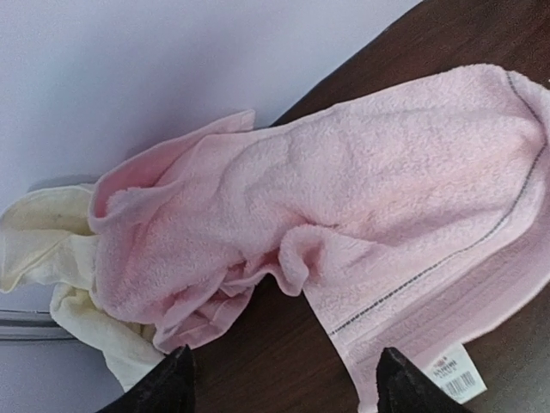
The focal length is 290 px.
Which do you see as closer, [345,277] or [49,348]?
[345,277]

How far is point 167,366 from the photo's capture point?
0.250ft

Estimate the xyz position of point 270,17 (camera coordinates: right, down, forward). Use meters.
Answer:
(-0.008, -0.129, 0.159)

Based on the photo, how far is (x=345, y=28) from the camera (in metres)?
0.19

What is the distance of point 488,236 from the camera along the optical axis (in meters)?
0.14

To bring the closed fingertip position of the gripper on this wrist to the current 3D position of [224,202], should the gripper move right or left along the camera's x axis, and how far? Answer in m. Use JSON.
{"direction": "left", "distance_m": 0.039}

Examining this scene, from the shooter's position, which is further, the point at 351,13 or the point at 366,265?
the point at 351,13

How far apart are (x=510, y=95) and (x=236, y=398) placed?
294 mm

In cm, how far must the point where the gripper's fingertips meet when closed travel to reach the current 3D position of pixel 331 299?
9.2

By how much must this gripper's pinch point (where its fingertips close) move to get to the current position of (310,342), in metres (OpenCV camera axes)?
(0.018, 0.033, 0.090)

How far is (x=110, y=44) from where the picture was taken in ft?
0.39

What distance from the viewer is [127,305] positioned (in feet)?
0.55

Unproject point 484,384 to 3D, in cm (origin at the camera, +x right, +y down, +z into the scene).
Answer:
(12.5, 10.4, 12.8)

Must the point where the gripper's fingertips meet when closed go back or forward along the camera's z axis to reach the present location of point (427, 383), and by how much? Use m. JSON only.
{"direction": "back", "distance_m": 0.028}

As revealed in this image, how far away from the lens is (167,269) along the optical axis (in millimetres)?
168

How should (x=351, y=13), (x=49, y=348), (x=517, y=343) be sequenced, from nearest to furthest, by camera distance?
(x=517, y=343) < (x=351, y=13) < (x=49, y=348)

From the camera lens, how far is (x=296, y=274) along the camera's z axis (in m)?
0.16

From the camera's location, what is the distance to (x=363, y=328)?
6.54 inches

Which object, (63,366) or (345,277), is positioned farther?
(63,366)

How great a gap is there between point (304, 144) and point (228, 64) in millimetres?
76

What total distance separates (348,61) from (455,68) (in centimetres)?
9.1

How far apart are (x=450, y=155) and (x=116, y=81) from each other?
8.10 inches

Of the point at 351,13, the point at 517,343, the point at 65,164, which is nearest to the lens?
the point at 517,343

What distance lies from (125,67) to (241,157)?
0.327 feet

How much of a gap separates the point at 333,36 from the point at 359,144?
9.6cm

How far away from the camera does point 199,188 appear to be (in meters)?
0.19

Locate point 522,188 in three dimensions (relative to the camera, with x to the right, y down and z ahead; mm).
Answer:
(146, -17, 134)
